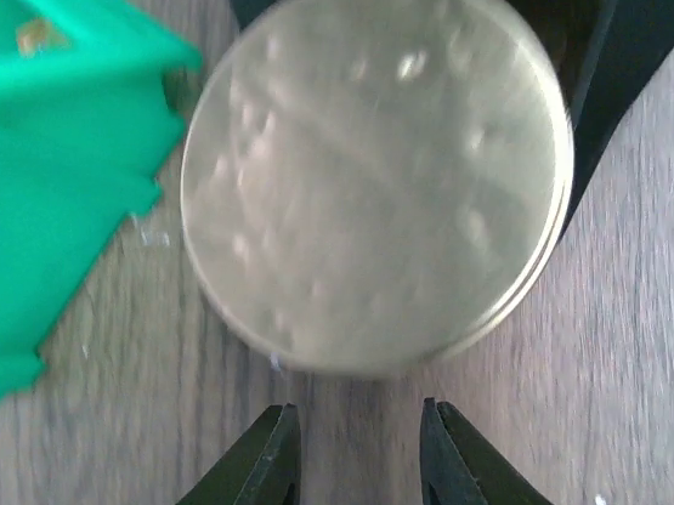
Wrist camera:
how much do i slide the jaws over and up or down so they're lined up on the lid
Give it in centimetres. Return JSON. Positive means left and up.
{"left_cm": -0.3, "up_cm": 4.6}
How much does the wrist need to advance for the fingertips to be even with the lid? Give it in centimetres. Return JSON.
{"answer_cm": 1.8}
